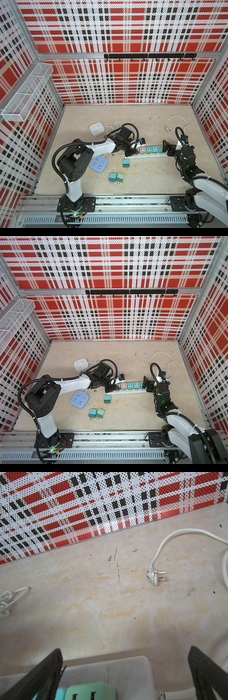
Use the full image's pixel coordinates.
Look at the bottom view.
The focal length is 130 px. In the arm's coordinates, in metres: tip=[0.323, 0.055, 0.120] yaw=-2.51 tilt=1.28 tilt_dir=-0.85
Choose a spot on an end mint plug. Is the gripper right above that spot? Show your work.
End mint plug: at (91, 692)
Spot straight below the gripper: (145, 687)
Offset right in the image ≈ -0.042 m
Offset up in the image ≈ -0.013 m
Image right, in the arm's axes = (cos(yaw), sin(yaw)) = (cos(-2.51), sin(-2.51)) = (-0.807, -0.590)
Image up, in the arm's axes = (-sin(yaw), cos(yaw)) = (0.590, -0.807)
Move = offset right × image right + offset up × image up = -0.042 × (-0.807, -0.590) + (-0.013) × (0.590, -0.807) = (0.026, 0.035) m
New position = tip + move = (0.323, 0.055) + (0.026, 0.035) = (0.349, 0.090) m
Distance to move = √(0.026² + 0.035²) = 0.044 m
Lined up (within 0.02 m)? 0.044 ≥ 0.02, so no
